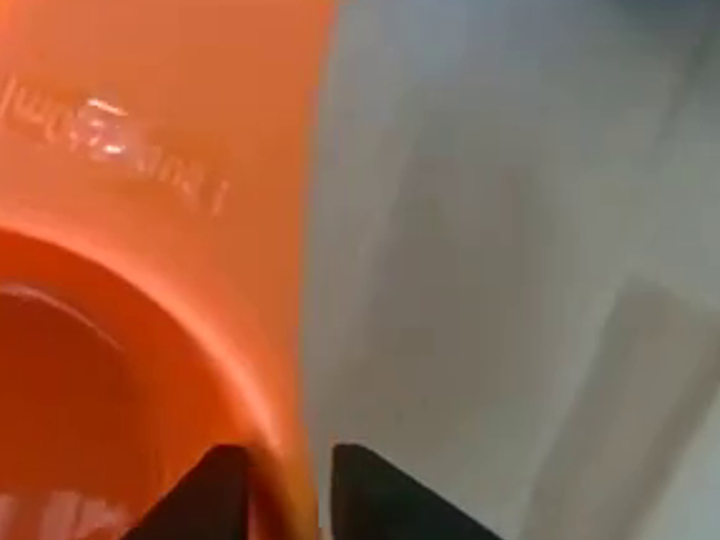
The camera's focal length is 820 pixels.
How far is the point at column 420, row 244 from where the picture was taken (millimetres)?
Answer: About 150 millimetres.
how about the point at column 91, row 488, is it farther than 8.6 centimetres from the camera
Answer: Yes.
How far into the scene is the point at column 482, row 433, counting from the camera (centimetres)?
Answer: About 15.7 centimetres.
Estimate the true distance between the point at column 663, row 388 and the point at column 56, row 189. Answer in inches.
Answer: About 5.1 inches.
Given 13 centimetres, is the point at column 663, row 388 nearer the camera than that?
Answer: No.
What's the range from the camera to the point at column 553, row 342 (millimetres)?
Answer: About 161 millimetres.
